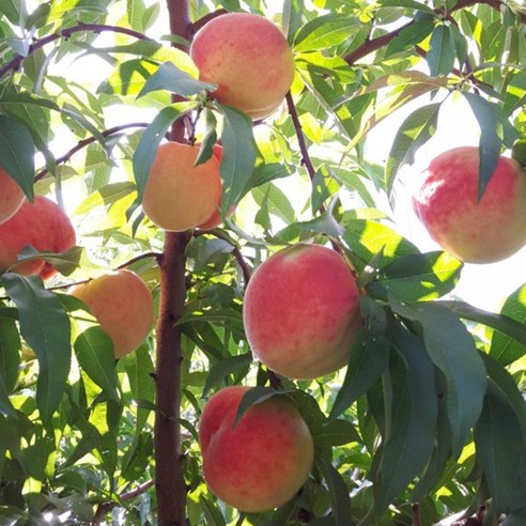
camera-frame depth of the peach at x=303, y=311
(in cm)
80.8 centimeters
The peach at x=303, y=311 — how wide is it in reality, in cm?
7.5 centimeters
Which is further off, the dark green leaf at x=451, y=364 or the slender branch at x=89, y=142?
the slender branch
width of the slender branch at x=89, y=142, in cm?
0.4 centimeters
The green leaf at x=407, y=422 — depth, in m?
0.774 meters
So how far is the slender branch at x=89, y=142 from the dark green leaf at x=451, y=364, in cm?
42.6 centimeters
